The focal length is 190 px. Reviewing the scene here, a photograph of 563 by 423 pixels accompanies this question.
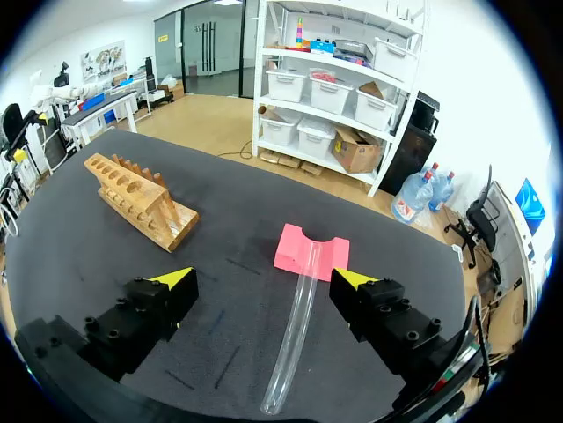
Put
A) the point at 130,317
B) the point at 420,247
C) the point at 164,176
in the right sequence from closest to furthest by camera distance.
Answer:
the point at 130,317
the point at 420,247
the point at 164,176

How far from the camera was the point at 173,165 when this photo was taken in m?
0.341

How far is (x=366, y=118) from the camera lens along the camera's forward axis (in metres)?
1.069

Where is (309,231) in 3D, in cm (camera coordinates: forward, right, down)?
(26.2, 5.6, 3.7)

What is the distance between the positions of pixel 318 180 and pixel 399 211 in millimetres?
754

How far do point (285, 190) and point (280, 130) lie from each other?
4.274ft

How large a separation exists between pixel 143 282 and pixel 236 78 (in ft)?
12.157

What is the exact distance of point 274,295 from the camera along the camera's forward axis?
195 mm

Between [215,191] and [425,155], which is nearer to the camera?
[215,191]

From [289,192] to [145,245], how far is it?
24.3 cm

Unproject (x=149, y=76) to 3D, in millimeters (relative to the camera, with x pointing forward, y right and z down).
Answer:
(2323, -2293, -2451)

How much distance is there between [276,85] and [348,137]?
2.170 feet

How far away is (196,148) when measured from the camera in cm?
182.0

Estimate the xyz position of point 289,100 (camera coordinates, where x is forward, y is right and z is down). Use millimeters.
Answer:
(1240, 150, -794)

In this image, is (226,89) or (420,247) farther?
(226,89)

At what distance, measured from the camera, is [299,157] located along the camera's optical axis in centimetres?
152.7

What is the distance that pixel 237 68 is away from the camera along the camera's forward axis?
2.666m

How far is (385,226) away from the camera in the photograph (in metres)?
0.280

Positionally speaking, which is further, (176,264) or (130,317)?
(176,264)

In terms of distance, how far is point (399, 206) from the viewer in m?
1.251

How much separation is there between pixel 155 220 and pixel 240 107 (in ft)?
9.791

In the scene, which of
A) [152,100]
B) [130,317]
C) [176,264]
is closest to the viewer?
[130,317]

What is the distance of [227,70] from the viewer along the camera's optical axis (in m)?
2.765
